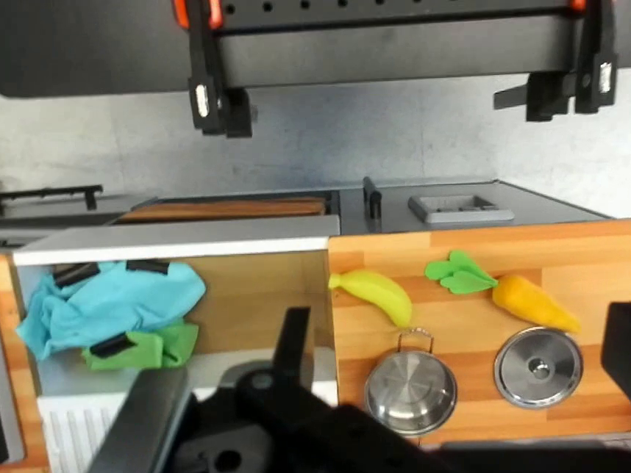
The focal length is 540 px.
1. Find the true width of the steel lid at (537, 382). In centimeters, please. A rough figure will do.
10 cm
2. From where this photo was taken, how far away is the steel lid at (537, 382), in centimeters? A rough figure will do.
60 cm
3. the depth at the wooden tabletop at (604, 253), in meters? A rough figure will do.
0.57 m
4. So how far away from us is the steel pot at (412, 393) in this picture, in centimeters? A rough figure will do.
59 cm
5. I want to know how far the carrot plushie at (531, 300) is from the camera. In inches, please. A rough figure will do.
22 in
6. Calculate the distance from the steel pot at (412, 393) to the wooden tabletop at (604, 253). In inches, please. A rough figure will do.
10 in
